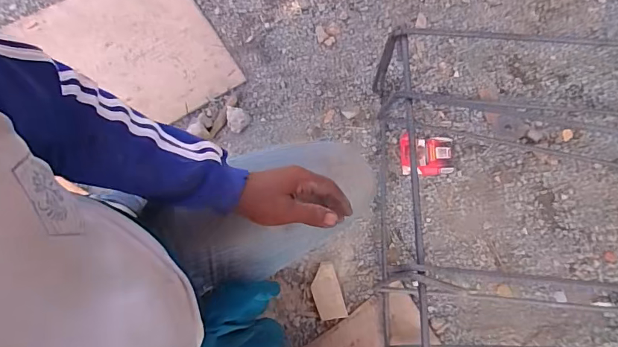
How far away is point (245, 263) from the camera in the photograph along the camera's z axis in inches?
22.61

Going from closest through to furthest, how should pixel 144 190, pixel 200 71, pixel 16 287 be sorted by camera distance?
pixel 16 287 < pixel 144 190 < pixel 200 71

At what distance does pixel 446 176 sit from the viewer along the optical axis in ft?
2.94

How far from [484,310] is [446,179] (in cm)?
26.7

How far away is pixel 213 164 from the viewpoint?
459mm

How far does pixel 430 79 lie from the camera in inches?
37.20

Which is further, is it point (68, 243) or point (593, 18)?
point (593, 18)

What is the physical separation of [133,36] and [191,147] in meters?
0.63

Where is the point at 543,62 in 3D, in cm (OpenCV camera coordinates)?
(54.1, -25.8, 96.1)

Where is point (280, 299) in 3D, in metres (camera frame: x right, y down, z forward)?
(-0.055, 0.248, 0.847)

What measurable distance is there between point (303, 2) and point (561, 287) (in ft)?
2.76

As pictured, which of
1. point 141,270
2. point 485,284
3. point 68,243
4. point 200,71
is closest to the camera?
point 68,243

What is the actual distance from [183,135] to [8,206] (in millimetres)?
254

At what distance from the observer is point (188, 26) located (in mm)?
967

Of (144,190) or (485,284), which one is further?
(485,284)

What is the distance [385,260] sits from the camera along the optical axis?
2.806 ft

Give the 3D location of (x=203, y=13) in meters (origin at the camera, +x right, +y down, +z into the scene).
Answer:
(-0.243, -0.371, 0.984)

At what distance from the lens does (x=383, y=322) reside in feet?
2.66

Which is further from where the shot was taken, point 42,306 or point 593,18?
point 593,18

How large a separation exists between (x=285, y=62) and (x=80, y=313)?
0.77m

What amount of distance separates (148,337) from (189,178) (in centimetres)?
16.7

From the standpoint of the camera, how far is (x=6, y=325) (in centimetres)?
21.4

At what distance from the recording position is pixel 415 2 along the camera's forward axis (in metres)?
1.00
